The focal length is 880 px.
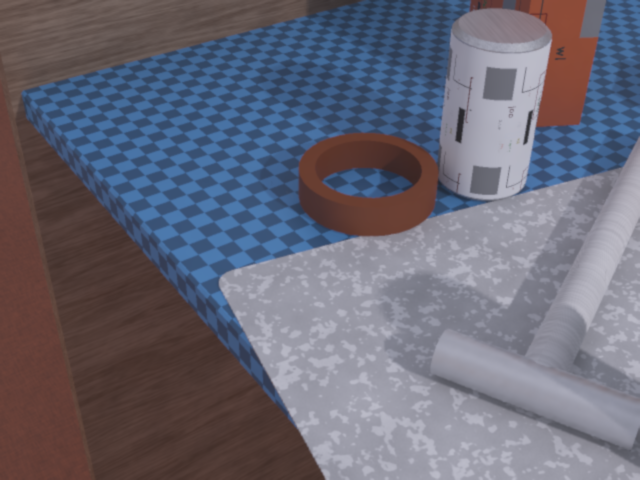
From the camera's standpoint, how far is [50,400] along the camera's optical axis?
5.182 ft

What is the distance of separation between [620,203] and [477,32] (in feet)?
0.49

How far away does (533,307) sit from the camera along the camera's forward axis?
0.54m

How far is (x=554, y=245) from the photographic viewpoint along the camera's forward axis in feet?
1.95

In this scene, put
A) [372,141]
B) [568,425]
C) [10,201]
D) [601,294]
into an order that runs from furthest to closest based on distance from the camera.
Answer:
1. [10,201]
2. [372,141]
3. [601,294]
4. [568,425]

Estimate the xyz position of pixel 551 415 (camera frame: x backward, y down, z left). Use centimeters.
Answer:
(-45.8, 9.1, -12.1)

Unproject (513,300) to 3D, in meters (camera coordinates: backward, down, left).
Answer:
(-0.547, 0.038, -0.121)

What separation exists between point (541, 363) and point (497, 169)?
186 mm

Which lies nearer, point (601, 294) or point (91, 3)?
point (601, 294)

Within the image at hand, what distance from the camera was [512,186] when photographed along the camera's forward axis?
628mm

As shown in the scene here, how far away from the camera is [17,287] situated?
1.83 metres

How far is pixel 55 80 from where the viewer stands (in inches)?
30.68

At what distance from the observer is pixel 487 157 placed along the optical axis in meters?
0.61

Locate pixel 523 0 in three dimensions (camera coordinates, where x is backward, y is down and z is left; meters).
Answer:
(-0.673, -0.183, -0.156)

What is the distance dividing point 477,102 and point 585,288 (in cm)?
14.8

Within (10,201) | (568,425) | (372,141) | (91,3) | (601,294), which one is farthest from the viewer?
(10,201)

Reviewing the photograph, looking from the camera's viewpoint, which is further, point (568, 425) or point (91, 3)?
point (91, 3)

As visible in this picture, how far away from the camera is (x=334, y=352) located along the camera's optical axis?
50.9 cm

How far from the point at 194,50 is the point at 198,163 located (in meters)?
0.20

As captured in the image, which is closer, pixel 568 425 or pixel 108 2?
pixel 568 425

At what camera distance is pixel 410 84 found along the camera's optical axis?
78.4cm

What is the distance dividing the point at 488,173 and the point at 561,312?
0.15 meters

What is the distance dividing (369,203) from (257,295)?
0.10 meters
